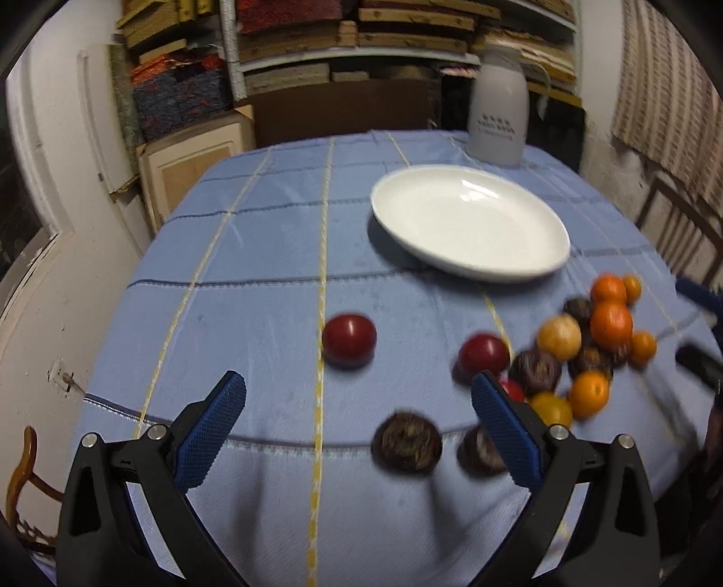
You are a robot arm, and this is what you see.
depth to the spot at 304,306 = 0.25 m
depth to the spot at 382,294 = 0.26 m
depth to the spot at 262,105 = 0.99 m
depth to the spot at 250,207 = 0.40 m
